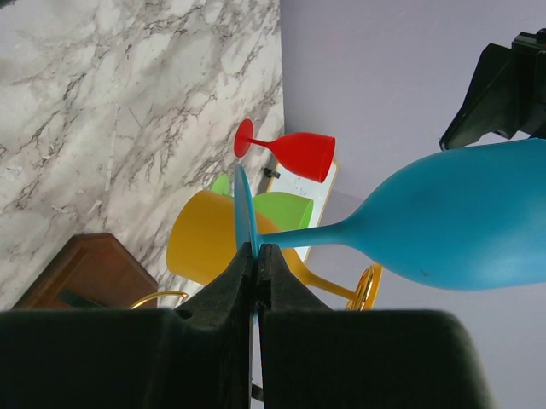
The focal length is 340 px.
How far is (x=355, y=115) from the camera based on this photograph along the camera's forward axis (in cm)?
78.0

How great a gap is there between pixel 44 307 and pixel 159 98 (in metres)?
0.243

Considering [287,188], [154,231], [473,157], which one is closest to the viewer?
[473,157]

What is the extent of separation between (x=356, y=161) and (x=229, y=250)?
0.698m

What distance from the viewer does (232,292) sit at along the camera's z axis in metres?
0.089

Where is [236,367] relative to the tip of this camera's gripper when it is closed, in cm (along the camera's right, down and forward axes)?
(0.1, 0.8, -9.4)

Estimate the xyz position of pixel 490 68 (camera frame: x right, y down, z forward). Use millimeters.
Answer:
(144, -92, 221)

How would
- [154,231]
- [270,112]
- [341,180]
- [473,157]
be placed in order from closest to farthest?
[473,157]
[154,231]
[270,112]
[341,180]

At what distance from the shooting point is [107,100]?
31.6cm

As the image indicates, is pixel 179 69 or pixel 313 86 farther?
pixel 313 86

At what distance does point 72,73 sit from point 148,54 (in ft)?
0.304

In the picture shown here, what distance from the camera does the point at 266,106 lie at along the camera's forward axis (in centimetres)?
69.0

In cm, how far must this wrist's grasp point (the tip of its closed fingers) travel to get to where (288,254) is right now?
13.6

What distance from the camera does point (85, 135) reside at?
30.5cm

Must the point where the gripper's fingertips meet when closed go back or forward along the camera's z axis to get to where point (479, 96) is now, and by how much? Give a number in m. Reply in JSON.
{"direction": "forward", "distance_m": 0.069}

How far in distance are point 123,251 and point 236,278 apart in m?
0.331

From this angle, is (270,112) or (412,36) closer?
(412,36)

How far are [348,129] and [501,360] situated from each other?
0.683m

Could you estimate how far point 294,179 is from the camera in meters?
0.837

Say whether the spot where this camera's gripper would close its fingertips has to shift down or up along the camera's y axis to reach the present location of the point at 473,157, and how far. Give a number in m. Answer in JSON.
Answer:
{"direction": "up", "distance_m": 0.042}

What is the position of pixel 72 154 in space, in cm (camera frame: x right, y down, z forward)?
(-18.1, -4.6, 29.8)

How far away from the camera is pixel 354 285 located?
87.3 cm

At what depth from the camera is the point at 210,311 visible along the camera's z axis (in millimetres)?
75

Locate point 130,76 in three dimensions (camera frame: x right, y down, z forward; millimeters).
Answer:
(-143, -130, 333)

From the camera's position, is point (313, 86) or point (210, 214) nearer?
point (210, 214)

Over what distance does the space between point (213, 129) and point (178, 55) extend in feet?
0.468

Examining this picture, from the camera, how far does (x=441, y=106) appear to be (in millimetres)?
679
